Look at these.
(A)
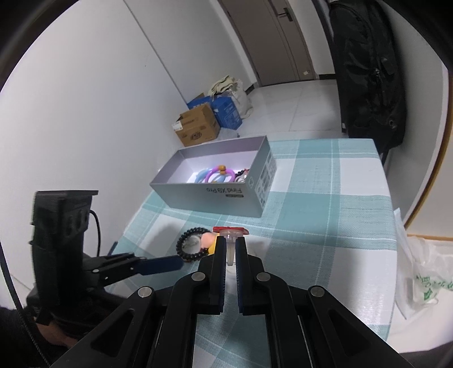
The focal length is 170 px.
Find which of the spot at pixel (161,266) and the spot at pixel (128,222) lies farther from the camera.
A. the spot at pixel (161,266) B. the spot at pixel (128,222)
B
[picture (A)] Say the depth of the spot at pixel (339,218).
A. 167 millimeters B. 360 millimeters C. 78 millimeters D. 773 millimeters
A
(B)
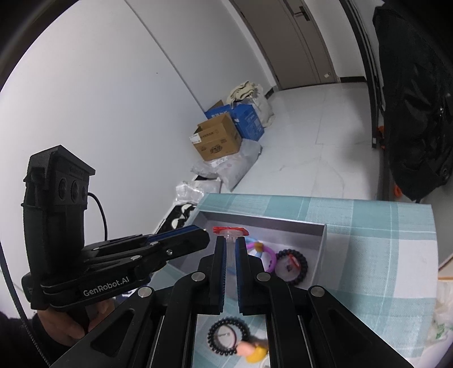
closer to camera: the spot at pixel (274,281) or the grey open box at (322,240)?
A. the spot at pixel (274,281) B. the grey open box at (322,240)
A
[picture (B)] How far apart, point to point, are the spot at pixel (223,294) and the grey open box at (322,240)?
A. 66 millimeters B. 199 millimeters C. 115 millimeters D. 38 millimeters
C
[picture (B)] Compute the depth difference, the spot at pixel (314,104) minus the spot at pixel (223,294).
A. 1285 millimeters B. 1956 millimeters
A
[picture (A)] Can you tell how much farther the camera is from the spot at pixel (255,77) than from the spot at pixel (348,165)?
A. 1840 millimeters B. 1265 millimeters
A
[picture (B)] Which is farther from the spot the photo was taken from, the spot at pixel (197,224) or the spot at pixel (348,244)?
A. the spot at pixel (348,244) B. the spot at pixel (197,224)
B
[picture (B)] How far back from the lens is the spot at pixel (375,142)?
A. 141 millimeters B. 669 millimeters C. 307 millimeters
B
